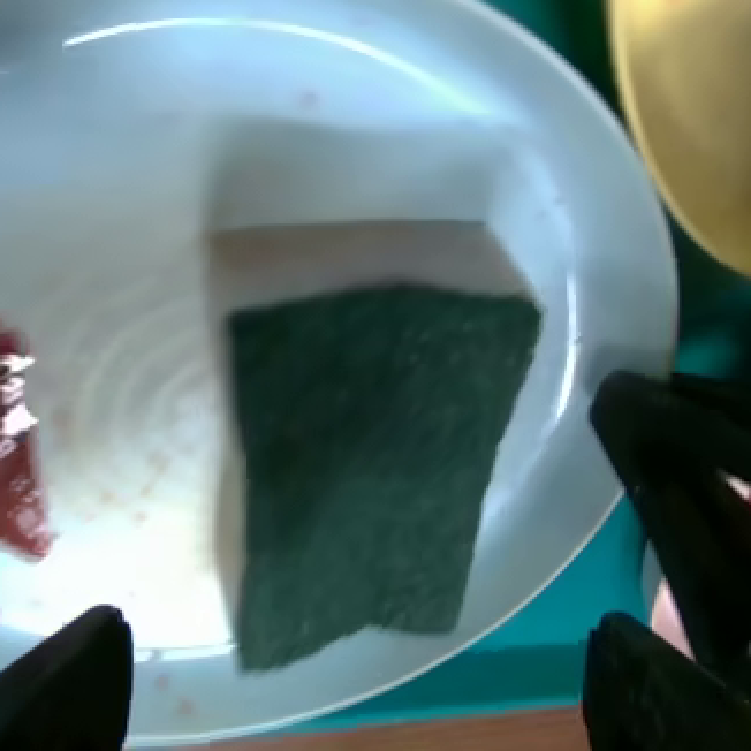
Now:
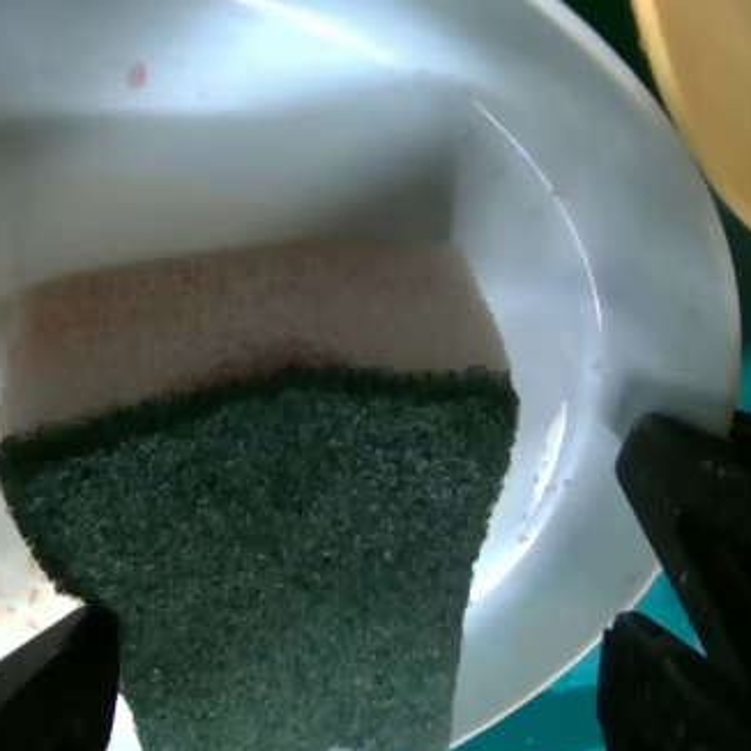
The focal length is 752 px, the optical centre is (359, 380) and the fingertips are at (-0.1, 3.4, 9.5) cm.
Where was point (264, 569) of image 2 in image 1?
[357, 439]
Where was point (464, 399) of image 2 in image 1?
[508, 311]
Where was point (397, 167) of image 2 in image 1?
[457, 177]
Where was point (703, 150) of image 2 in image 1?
[663, 185]
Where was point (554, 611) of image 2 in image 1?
[533, 543]
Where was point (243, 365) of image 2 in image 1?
[367, 278]
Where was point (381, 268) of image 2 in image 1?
[449, 235]
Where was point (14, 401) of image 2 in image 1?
[219, 296]
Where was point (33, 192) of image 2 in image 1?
[231, 169]
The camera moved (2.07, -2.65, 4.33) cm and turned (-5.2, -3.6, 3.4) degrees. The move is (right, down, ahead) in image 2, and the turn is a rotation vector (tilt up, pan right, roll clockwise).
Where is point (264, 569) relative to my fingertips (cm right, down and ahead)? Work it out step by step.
Match in image 1: (357, 439)
Lens distortion: small
With the camera's turn undone = (357, 439) rotated by (5.2, 3.6, -3.4) degrees = (406, 369)
Parallax in y = 369 − 569 = -200 px
Pixels from centre = 369 − 380 = -11 px
Depth = (focal length × move down − pixels from centre × move ahead) ÷ parallax = (752 × (-2.65) − (-11) × 4.33) ÷ (-200) = (-1992.8 − (-47.63)) ÷ (-200) = -1945.17 ÷ (-200) = 9.7 cm
Right of the camera = (x − centre x) × depth ÷ focal length = (264 − 359) × 9.7 ÷ 752 = -1.2 cm
Down from the camera = (y − centre y) × depth ÷ focal length = (569 − 380) × 9.7 ÷ 752 = 2.4 cm
Offset = (right, down, depth) − fingertips = (-1.2, 2.4, 9.7) − (-0.1, 3.4, 9.5) = (-1.1, -1.0, 0.2) cm
Between the fingers? maybe
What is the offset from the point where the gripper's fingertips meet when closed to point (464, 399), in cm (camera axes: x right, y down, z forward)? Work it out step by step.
Match in image 1: (508, 311)
Lens distortion: small
With the camera's turn undone = (508, 311) rotated by (5.2, 3.6, -3.4) degrees = (554, 229)
Parallax in y = 229 − 399 = -170 px
Pixels from centre = 229 − 380 = -151 px
Depth = (focal length × move down − pixels from centre × move ahead) ÷ parallax = (752 × (-2.65) − (-151) × 4.33) ÷ (-170) = (-1992.8 − (-653.83)) ÷ (-170) = -1338.97 ÷ (-170) = 7.9 cm
Right of the camera = (x − centre x) × depth ÷ focal length = (464 − 359) × 7.9 ÷ 752 = 1.1 cm
Down from the camera = (y − centre y) × depth ÷ focal length = (399 − 380) × 7.9 ÷ 752 = 0.2 cm
Offset = (right, down, depth) − fingertips = (1.1, 0.2, 7.9) − (-0.1, 3.4, 9.5) = (1.2, -3.2, -1.6) cm
Between the fingers? no
